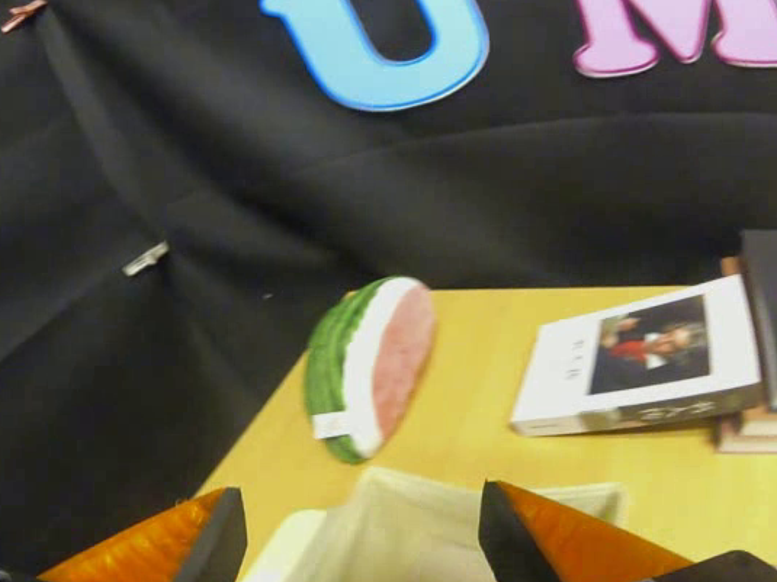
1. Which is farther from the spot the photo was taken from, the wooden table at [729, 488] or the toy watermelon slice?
toy watermelon slice
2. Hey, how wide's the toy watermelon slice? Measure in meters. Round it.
0.16
